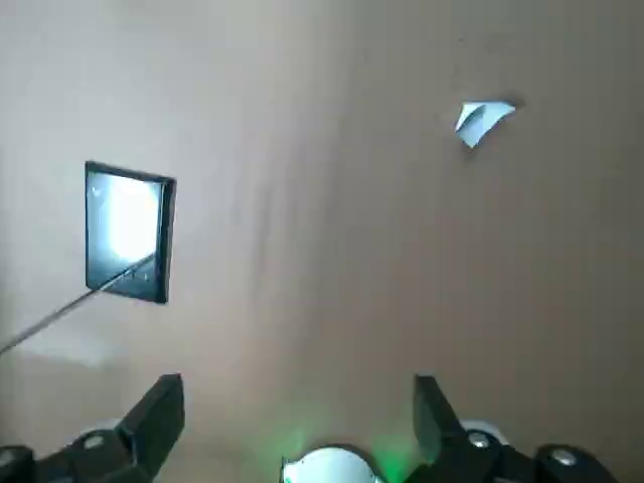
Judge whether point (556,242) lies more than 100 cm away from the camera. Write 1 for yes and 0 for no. 0
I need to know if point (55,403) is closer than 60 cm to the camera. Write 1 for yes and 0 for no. 0
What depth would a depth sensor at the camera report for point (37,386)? Its depth is about 71.7 cm.
